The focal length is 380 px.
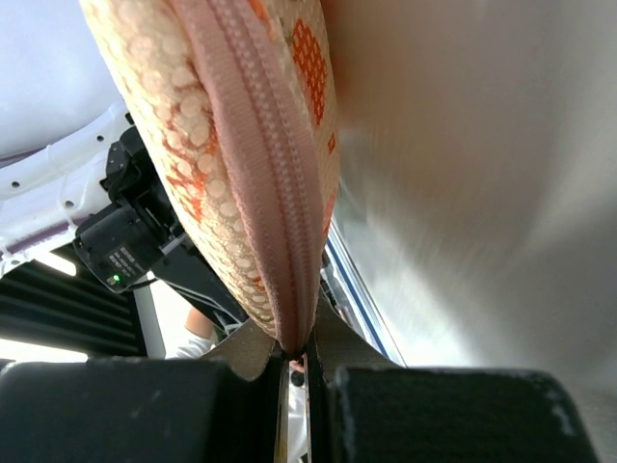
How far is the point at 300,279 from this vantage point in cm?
8.2

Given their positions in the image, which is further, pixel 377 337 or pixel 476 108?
pixel 377 337

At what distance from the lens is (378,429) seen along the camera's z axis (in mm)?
31

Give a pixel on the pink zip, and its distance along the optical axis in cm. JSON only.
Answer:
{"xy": [265, 164], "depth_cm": 6.9}

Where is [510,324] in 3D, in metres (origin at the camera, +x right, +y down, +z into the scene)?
(0.051, 0.023, 0.095)

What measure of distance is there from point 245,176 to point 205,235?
0.019 metres

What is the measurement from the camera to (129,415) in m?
0.032

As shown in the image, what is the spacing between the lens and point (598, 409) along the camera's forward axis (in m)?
0.075

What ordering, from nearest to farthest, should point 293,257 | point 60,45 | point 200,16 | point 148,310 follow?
point 200,16
point 293,257
point 60,45
point 148,310

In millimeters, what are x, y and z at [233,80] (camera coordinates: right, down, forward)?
(-12, -25, 62)

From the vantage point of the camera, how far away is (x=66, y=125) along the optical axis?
799mm

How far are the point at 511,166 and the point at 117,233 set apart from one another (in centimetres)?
29.6

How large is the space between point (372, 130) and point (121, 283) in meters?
0.254

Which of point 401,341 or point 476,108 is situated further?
point 401,341

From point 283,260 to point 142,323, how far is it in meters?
2.946

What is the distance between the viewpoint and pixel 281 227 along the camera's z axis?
0.075 meters

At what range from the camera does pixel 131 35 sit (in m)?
0.059

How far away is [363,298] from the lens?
33.4 cm
